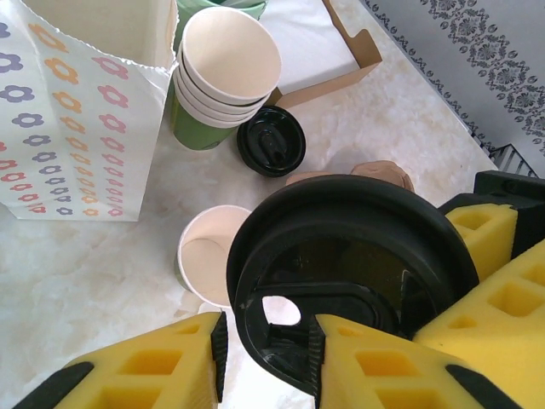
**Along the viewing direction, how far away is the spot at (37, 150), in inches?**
8.2 inches

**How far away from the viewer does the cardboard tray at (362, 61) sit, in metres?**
0.544 metres

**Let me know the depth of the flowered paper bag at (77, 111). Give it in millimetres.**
171 millimetres

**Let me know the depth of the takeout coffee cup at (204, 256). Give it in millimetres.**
387 millimetres

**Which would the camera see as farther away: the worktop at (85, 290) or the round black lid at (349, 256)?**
The worktop

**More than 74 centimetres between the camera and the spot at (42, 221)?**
No

